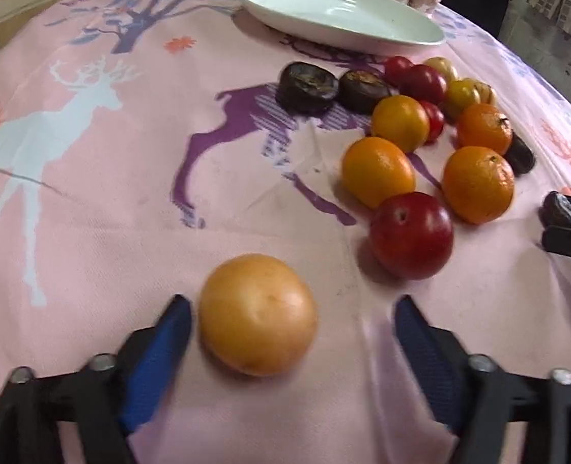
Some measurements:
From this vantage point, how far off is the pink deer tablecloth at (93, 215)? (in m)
About 0.137 m from the camera.

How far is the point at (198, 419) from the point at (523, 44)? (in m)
Close to 1.916 m.

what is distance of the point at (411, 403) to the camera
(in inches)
The camera is 4.2 in from the point at (411, 403).

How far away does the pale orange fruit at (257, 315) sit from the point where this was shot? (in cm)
The pale orange fruit at (257, 315) sits about 9.7 cm away.

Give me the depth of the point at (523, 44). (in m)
About 1.061 m.

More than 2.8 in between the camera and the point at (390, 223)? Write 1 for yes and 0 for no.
1

